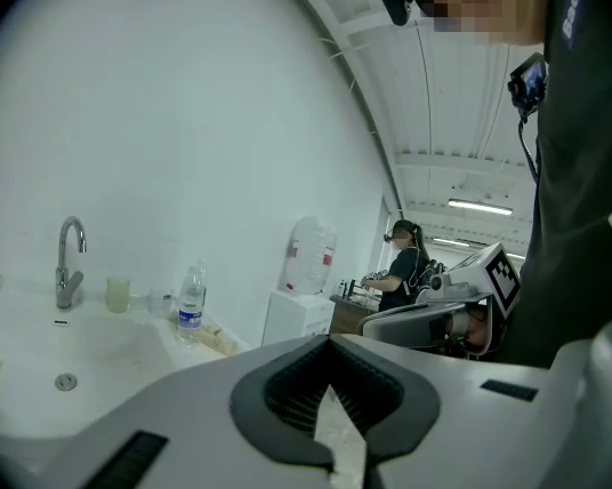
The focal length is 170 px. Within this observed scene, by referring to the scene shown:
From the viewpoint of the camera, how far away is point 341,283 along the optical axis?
5.708 feet

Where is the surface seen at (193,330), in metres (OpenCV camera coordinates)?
(-0.306, 0.225, 0.396)

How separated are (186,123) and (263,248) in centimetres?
66.0

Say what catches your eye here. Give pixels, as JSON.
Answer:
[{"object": "sink", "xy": [42, 360]}]

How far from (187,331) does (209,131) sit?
0.712 metres

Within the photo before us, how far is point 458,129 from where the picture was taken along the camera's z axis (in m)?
1.406

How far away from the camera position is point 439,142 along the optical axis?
1.750 meters

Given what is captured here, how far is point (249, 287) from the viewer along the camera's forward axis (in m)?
0.880

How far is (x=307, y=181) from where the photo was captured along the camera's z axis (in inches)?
44.31

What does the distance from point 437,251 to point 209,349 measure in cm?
539.1

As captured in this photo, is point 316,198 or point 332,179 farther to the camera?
point 332,179

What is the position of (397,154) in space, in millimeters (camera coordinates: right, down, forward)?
(1413, -1443, 2329)

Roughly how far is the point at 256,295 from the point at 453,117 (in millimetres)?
2614

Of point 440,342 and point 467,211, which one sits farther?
point 467,211

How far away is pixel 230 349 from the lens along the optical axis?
1.400ft

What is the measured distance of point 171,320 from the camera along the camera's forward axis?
0.491m

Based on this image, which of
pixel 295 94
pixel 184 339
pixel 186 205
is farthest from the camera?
pixel 295 94

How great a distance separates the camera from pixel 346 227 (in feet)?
5.599
